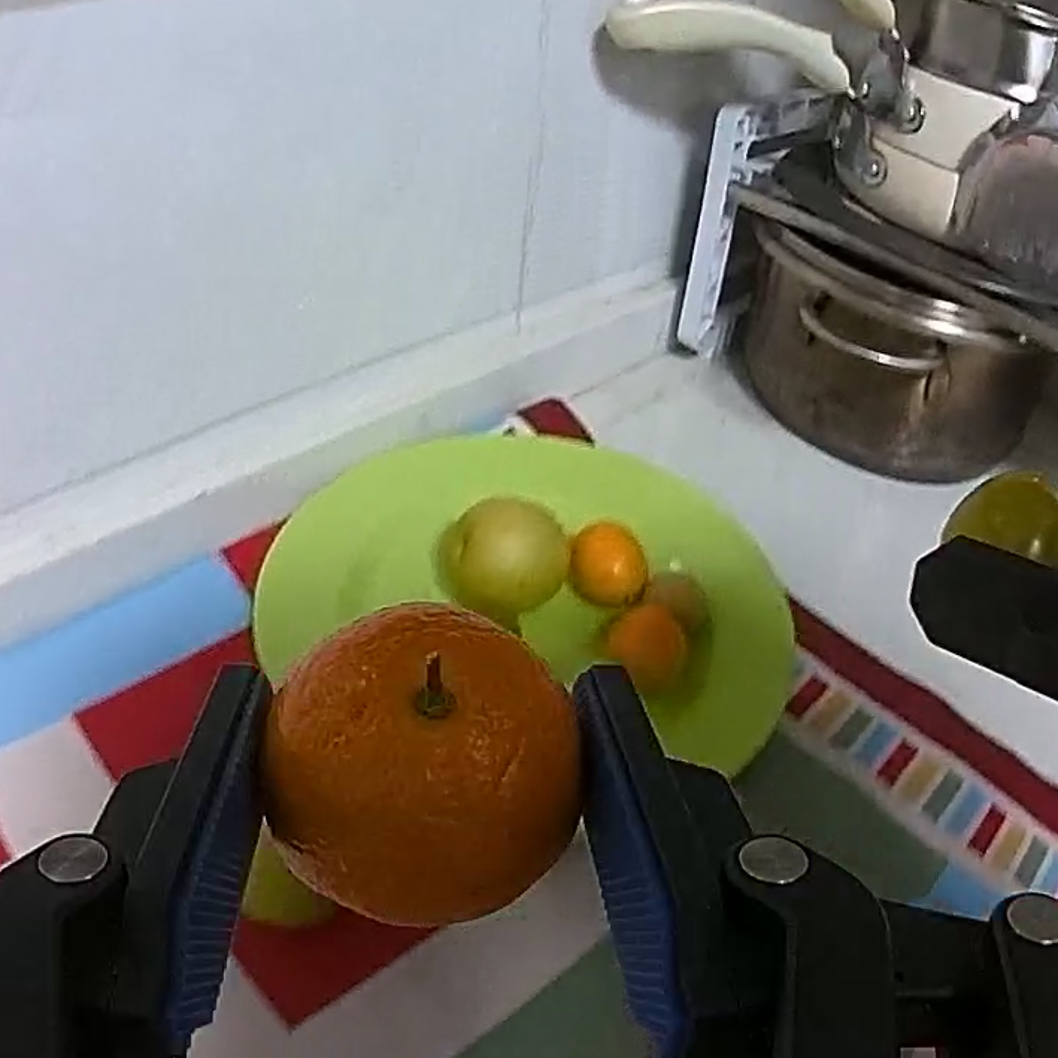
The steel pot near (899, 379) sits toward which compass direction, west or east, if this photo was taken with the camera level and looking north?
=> East
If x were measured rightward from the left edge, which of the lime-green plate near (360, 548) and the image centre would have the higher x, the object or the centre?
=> The centre
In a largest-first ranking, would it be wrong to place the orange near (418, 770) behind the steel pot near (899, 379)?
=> No
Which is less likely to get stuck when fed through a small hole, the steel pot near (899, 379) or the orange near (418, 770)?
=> The orange
